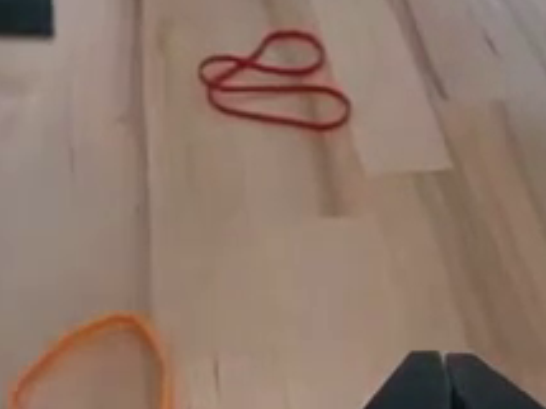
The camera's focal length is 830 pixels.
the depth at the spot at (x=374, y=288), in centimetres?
31.6 cm
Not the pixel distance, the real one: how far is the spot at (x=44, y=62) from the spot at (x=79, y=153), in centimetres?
7.3 cm
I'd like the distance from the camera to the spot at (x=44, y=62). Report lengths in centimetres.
42.1 cm
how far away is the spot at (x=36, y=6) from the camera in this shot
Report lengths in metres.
0.266 m
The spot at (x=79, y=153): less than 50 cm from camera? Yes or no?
yes
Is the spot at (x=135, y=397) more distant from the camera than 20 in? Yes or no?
no
